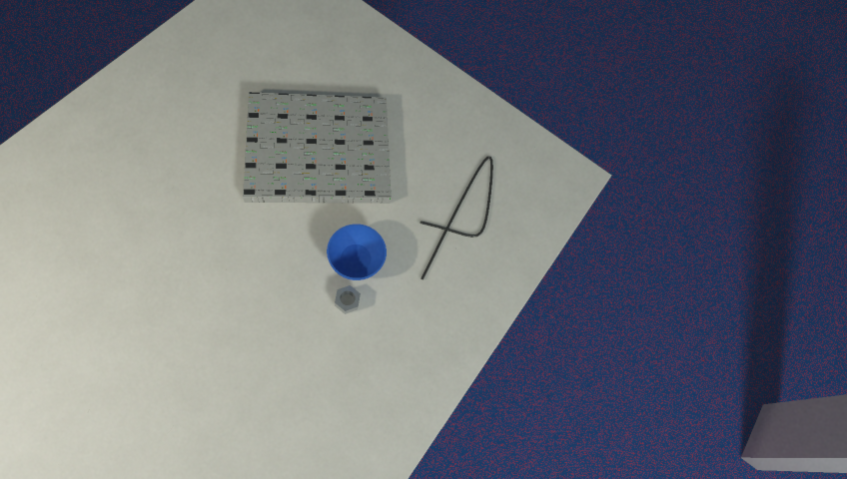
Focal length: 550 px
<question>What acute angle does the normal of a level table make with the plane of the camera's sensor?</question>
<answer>About 67 deg</answer>
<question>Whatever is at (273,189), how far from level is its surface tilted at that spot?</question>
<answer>About 0 deg</answer>
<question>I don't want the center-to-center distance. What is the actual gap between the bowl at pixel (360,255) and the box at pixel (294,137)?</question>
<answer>About 5.8cm</answer>
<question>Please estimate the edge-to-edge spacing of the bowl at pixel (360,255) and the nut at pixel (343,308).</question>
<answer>About 0.9cm</answer>
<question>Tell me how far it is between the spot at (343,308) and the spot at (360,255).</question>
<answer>About 10.2cm</answer>
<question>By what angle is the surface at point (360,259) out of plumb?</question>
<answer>About 90 deg</answer>
